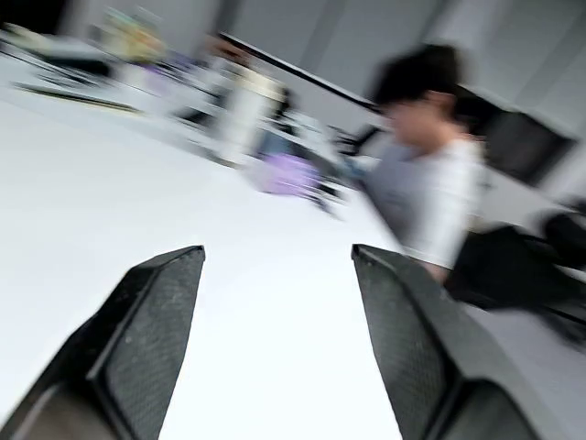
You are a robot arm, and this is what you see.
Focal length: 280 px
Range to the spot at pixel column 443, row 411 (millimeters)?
About 55 millimeters from the camera.

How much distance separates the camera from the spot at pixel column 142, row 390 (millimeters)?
Approximately 61 millimeters.

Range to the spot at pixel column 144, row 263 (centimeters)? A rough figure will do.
Close to 8 centimeters.

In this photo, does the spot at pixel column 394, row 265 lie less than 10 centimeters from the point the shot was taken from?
Yes.

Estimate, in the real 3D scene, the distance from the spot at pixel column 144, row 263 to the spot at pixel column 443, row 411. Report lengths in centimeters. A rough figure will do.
roughly 8 centimeters

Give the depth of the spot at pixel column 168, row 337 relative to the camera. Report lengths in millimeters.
Estimated at 73 millimeters.

